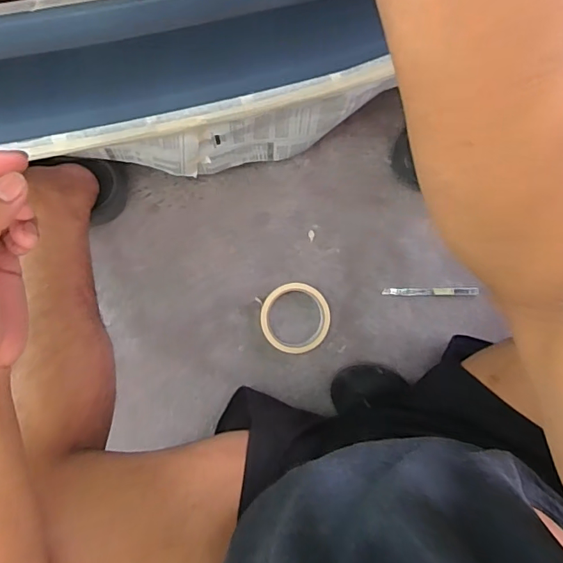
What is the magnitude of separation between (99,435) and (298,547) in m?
0.24

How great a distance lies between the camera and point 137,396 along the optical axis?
25.78 inches

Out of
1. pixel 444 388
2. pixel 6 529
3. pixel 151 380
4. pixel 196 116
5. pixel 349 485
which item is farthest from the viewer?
pixel 151 380

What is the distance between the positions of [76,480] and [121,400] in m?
0.24

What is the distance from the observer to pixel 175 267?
2.173ft

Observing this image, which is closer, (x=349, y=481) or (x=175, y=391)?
(x=349, y=481)

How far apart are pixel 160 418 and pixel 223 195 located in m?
0.32

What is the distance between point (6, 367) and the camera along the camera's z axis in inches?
11.67

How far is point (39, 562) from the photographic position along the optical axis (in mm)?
337

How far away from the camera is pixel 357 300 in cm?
69.0

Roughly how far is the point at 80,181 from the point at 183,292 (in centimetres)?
19.4

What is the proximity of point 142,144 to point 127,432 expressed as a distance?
0.38 metres

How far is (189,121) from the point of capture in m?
0.46

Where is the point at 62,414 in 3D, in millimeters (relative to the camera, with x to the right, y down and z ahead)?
(-202, 123, 438)

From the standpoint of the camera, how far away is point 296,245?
682mm

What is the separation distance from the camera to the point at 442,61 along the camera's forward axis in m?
0.17

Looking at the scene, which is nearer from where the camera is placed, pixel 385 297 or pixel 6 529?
pixel 6 529

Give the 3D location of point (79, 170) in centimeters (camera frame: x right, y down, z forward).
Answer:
(-25.5, -14.0, 59.8)

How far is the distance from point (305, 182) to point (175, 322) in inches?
10.78

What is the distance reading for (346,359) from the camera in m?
0.68

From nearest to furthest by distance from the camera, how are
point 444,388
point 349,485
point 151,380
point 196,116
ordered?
1. point 349,485
2. point 196,116
3. point 444,388
4. point 151,380

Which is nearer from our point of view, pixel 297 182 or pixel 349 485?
pixel 349 485

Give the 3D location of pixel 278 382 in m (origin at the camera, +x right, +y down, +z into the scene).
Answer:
(-0.004, 0.144, 0.672)
